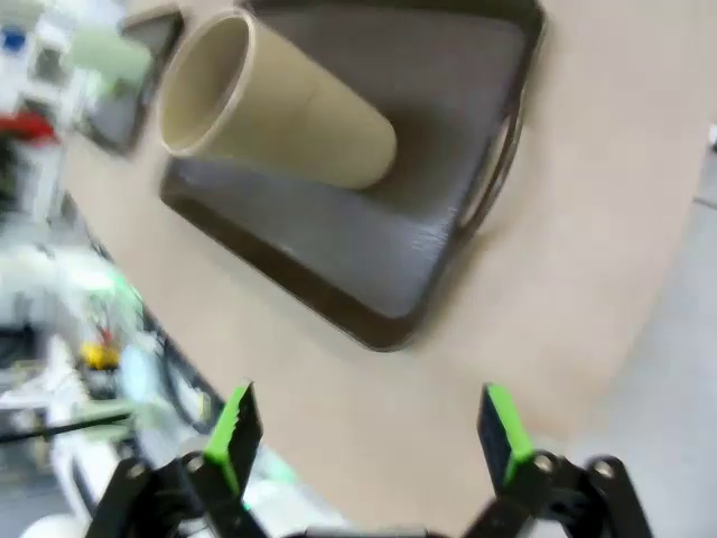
Compared to the spot at <477, 386>, how much farther from the lens is the spot at <166, 408>?
Around 46.3 cm.
Of the spot at <550, 164> and the spot at <225, 354>, which one is farther from the camera?
The spot at <225, 354>.
nearer the camera? the spot at <446, 116> or the spot at <258, 133>
The spot at <258, 133>.
